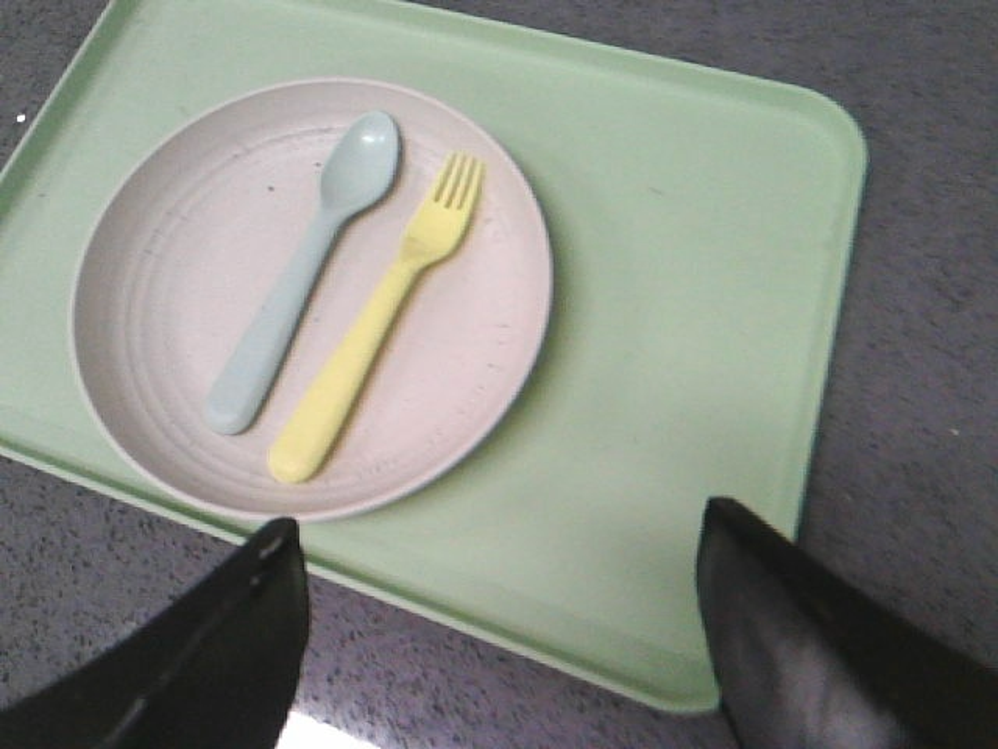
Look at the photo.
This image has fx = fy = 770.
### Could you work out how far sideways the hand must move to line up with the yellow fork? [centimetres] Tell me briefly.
Roughly 5.2 cm left.

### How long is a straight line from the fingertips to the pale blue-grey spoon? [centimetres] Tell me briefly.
approx 23.6 cm

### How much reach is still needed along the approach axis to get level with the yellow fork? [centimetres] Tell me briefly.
20.4 cm.

